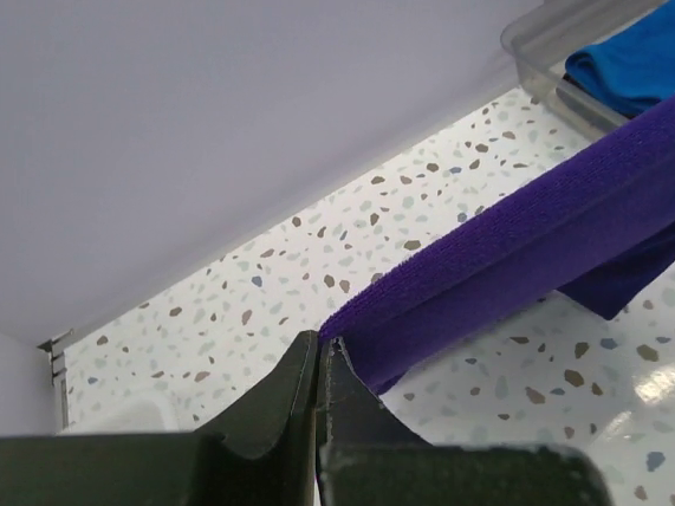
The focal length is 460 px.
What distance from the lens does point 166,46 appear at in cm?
48.9

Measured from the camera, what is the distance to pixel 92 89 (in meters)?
0.489

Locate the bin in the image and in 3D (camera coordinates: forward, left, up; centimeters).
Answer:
[551,27], at (62.4, -29.1, 30.6)

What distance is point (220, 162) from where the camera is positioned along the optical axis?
60.5 centimetres

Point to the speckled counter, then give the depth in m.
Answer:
[255,322], 0.580 m

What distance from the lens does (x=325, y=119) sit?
0.623 meters

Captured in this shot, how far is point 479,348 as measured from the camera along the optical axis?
1.554 ft

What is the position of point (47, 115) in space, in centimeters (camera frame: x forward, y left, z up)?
(48.9, 30.5, 14.5)

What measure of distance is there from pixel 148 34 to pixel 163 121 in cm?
9.6

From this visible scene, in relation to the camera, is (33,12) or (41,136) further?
(41,136)

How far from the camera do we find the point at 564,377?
0.431m

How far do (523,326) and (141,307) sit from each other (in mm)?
506

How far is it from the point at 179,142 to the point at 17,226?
0.718 feet

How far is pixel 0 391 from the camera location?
0.594 m

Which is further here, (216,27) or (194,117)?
(194,117)

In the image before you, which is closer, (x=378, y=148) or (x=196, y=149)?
(x=196, y=149)

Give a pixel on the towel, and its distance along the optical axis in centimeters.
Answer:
[551,238], 15.0 centimeters

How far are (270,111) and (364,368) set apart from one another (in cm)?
48.9

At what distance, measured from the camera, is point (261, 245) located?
653 millimetres

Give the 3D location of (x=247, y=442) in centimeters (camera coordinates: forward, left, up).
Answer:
(6.7, 1.3, -2.8)
